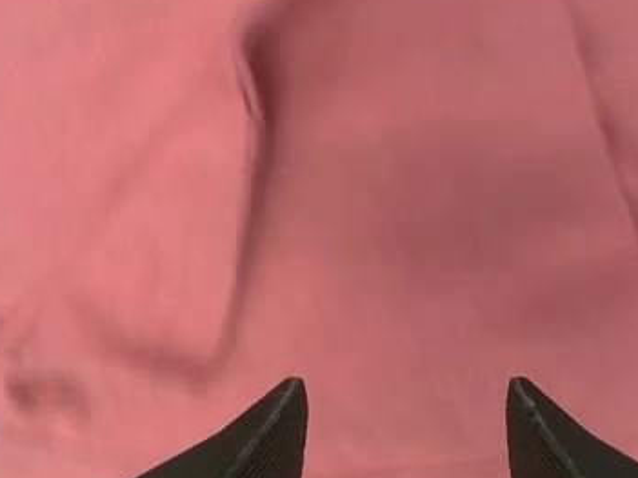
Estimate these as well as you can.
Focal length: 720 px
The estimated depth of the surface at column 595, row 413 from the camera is 20.8 centimetres.
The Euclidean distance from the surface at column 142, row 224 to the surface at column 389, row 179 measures 8.2 centimetres.
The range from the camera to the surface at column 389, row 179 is 20.9 centimetres.
